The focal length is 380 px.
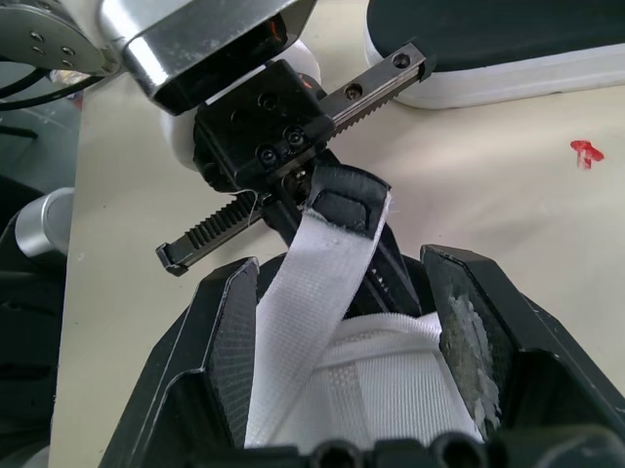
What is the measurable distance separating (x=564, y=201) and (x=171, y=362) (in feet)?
0.486

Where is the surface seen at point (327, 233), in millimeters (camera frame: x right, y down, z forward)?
(4, -1, 111)

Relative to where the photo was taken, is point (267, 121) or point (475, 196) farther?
point (475, 196)

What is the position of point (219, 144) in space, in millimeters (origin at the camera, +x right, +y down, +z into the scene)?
(-28, -27, 112)

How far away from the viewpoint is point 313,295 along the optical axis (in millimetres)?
109

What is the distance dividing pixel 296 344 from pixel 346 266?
0.026 meters

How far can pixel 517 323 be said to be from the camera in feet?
0.211

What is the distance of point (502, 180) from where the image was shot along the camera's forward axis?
0.154 meters

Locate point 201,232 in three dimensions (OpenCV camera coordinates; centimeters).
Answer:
(-4.2, -0.1, 14.2)

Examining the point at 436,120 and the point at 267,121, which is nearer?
the point at 267,121

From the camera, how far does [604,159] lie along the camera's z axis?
146 millimetres

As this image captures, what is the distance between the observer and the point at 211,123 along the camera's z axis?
0.113m

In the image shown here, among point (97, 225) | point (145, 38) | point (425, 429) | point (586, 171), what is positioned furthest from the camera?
point (97, 225)

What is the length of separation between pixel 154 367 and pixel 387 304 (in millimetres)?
67

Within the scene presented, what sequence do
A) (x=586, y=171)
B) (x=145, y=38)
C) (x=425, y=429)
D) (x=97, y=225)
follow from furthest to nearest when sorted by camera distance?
(x=97, y=225) > (x=586, y=171) > (x=425, y=429) > (x=145, y=38)

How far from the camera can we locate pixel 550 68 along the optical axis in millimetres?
150

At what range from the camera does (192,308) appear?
2.92 inches

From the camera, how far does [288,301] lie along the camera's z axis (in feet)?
0.363

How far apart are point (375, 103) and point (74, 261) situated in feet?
0.563

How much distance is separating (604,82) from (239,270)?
166 millimetres

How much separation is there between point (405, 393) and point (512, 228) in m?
0.081

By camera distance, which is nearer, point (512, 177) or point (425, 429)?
point (425, 429)

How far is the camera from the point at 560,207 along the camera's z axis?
0.143 meters
